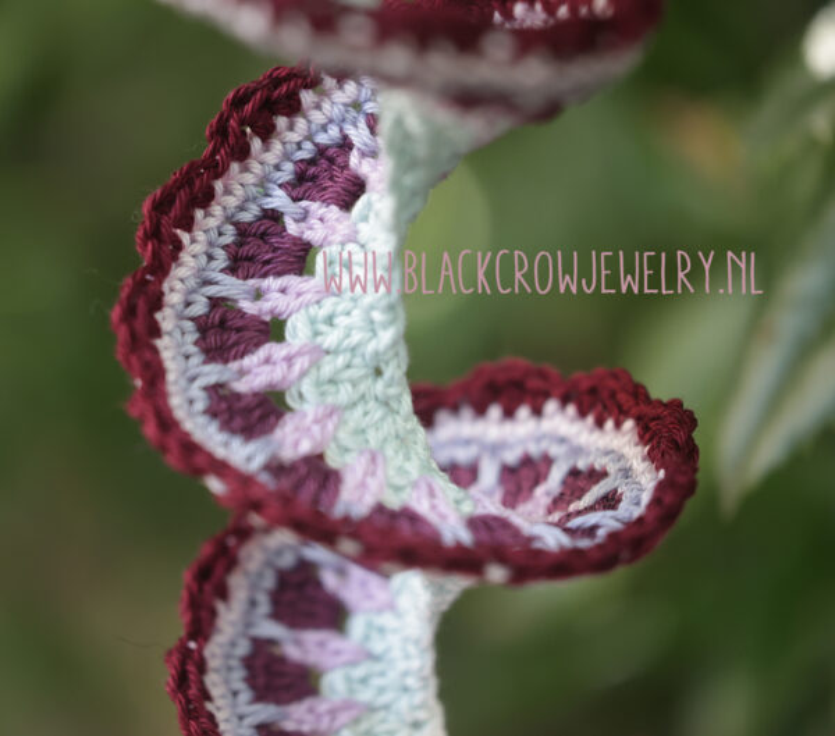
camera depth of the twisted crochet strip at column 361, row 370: 196 mm
